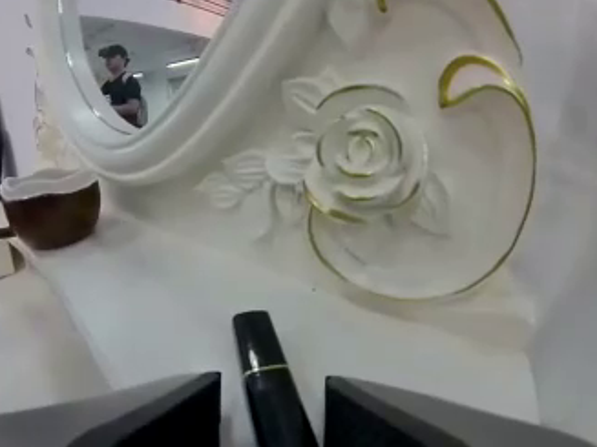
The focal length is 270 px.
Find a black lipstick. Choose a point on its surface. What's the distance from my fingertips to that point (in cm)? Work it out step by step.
Where the fingertips would meet: at (255, 372), depth ~ 10.7 cm
Black lipstick: at (274, 396), depth ~ 9.5 cm
Forward = object depth - fingertip depth = 9.5 - 10.7 = -1.2 cm
Right of the fingertips ~ 0.8 cm
Down from the fingertips ~ 0.5 cm
Distance = sqrt(forward**2 + right**2 + down**2) = sqrt((-1.2)**2 + 0.8**2 + 0.5**2) = 1.5 cm
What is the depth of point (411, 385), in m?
0.12
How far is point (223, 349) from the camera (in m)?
0.14
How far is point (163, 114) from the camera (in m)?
0.19
